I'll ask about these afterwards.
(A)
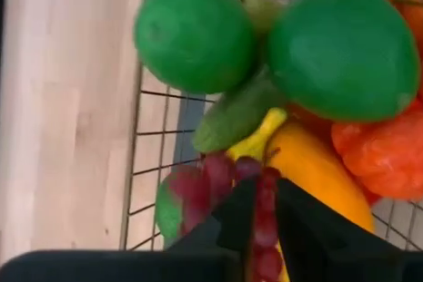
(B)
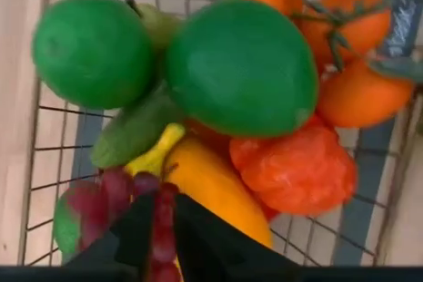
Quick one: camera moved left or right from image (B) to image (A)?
left
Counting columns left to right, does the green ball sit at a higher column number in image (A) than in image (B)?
yes
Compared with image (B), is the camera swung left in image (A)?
yes
